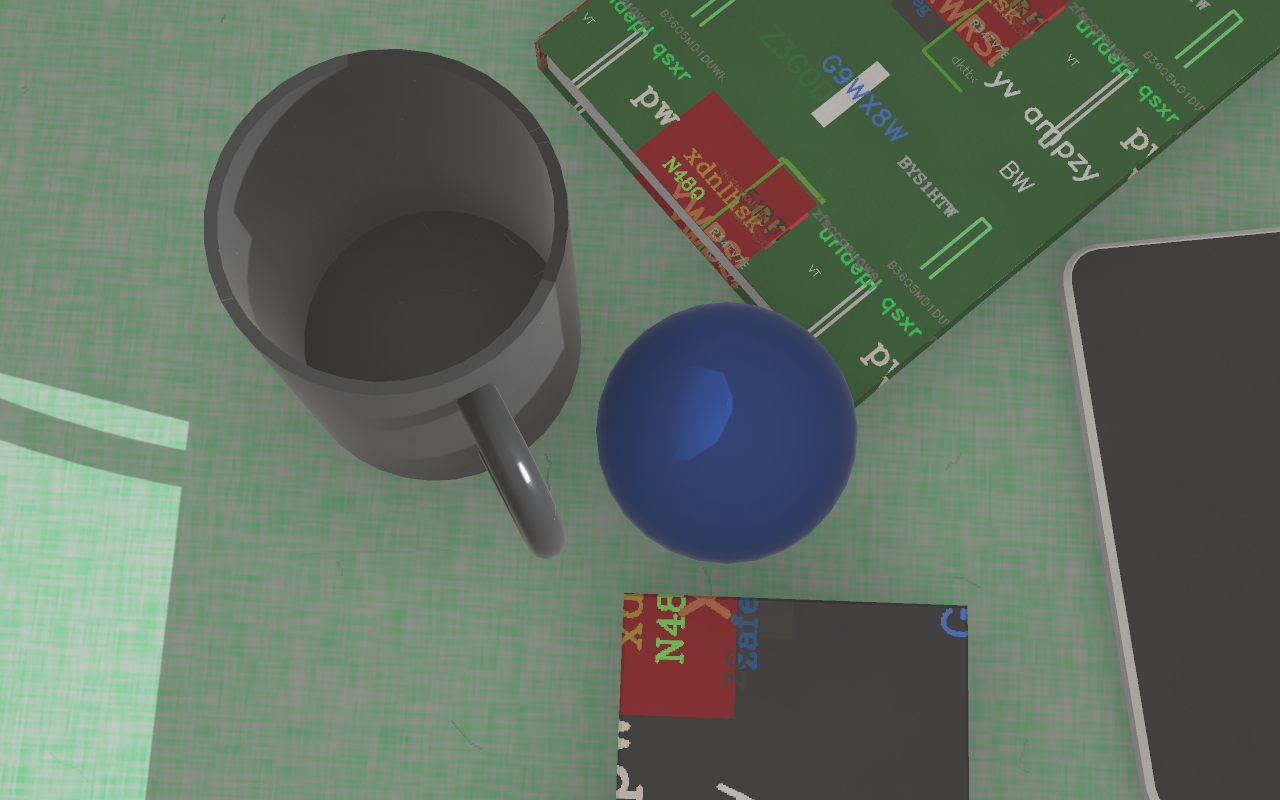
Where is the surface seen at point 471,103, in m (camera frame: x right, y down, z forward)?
(-0.039, -0.069, 0.384)

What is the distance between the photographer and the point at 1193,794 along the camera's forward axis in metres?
0.431

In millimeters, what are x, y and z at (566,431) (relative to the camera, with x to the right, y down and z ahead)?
(-20, 9, 459)

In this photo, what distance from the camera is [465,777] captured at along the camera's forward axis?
0.439 metres

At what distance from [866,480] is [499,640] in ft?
0.359

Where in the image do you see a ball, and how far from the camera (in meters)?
[726, 432], 0.392 meters

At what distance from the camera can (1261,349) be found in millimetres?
458

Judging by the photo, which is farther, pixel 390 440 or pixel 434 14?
pixel 434 14

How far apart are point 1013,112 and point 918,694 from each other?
16.3cm

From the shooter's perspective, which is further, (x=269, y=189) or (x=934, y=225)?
(x=934, y=225)

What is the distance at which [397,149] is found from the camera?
0.422 meters

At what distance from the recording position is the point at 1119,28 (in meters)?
0.467

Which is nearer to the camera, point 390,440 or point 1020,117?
point 390,440

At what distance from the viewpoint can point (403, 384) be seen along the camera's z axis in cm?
35.5

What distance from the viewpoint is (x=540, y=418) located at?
1.445ft

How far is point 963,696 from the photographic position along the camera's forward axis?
41.8cm

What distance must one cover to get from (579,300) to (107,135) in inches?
5.70

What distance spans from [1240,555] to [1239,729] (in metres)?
0.046
